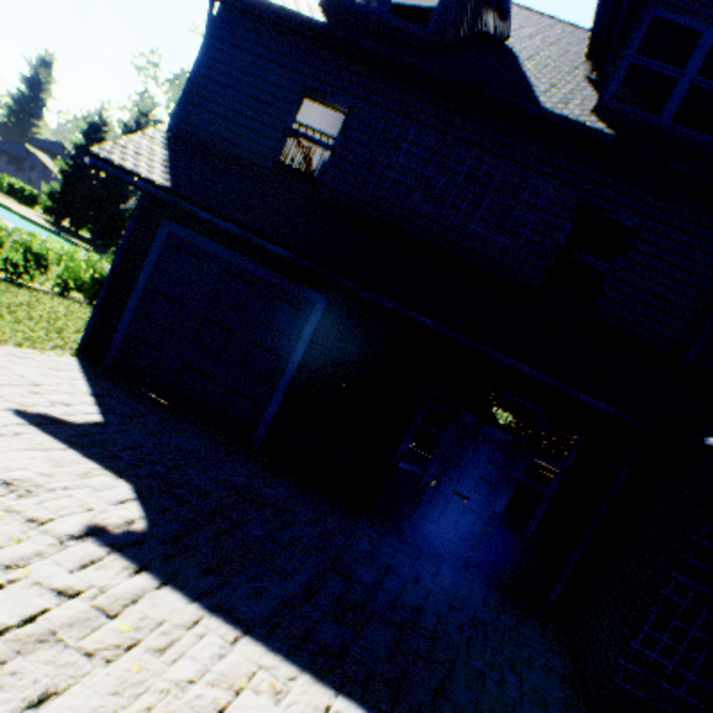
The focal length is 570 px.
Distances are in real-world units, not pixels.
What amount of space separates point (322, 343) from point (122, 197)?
54.5m

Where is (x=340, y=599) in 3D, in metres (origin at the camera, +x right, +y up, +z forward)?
(-0.18, -2.72, 6.09)

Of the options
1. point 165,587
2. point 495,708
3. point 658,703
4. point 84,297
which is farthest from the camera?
point 84,297

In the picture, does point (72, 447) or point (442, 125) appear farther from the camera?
point (442, 125)

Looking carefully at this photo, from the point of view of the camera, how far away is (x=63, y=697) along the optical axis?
136 inches

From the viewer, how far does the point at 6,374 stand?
27.3 ft

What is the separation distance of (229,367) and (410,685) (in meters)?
6.70

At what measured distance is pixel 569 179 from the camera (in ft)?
29.9

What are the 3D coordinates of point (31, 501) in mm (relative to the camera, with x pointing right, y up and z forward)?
(-3023, -1370, 5320)

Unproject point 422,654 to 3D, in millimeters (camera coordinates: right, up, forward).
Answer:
(698, -3160, 5680)

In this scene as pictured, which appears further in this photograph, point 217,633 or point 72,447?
point 72,447

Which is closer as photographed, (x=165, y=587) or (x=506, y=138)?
(x=165, y=587)

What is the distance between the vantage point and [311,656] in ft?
15.7

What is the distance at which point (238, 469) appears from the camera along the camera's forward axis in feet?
29.1

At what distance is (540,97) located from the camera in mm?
9445

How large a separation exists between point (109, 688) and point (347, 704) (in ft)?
6.02

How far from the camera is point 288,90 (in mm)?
10478

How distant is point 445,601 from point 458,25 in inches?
386

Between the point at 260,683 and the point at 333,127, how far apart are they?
14579mm

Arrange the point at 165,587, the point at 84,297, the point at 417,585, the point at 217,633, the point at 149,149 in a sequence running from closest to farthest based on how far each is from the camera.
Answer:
1. the point at 217,633
2. the point at 165,587
3. the point at 417,585
4. the point at 149,149
5. the point at 84,297

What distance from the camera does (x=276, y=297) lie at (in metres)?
10.3

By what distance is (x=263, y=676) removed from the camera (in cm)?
431

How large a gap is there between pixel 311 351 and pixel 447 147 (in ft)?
13.0
